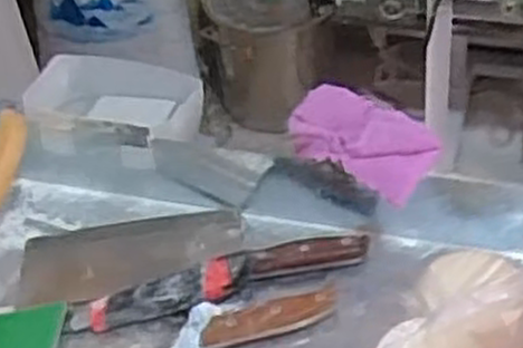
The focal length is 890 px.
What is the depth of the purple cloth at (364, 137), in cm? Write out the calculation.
Opposite edges: (295, 106), (428, 174)
Actual span across the view ≈ 13.8 cm
Span in the image = √((428 - 295)² + (174 - 106)²) = 149 px
Depth = focal length × actual span / span in the image = 890 × 13.8 / 149 = 82.4 cm
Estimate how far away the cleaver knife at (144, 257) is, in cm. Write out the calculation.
Opposite edges: (17, 281), (246, 240)
Actual span across the view ≈ 22.2 cm
Span in the image = √((246 - 17)² + (281 - 240)²) = 233 px
Depth = focal length × actual span / span in the image = 890 × 22.2 / 233 = 84.8 cm
